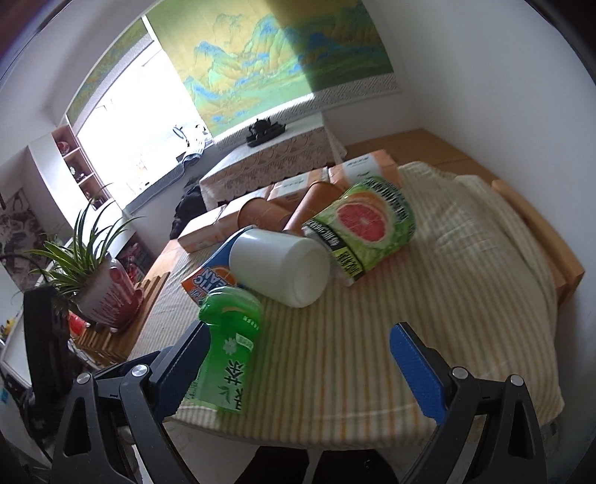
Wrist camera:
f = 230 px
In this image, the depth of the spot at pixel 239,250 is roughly 25.5 centimetres.
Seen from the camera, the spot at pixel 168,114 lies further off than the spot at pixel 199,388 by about 177.3 centimetres.
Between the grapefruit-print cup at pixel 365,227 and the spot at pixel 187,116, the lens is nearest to the grapefruit-print cup at pixel 365,227.
